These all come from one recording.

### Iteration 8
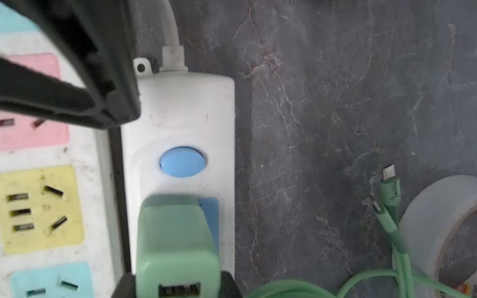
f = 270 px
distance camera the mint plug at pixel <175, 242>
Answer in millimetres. 86
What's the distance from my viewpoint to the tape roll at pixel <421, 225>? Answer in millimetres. 202
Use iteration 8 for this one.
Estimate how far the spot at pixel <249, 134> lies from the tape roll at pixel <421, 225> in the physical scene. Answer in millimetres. 125
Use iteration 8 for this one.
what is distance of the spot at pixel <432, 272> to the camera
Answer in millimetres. 199

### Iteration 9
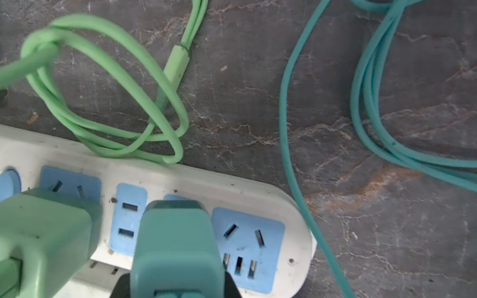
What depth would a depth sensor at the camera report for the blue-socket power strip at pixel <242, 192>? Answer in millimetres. 134

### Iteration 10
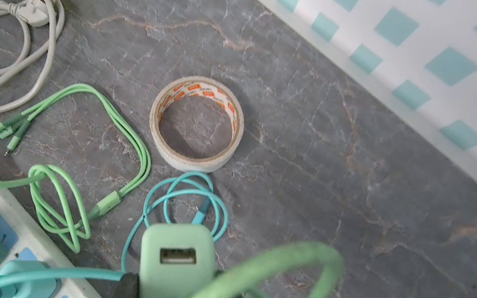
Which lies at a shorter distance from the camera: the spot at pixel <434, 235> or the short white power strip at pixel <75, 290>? short white power strip at pixel <75, 290>
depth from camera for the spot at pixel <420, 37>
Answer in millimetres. 316
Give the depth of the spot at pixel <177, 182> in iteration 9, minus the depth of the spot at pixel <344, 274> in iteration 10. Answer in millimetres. -136
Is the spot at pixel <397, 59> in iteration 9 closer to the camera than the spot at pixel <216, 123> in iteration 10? Yes.
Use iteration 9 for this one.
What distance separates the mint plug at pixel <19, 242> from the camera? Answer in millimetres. 85
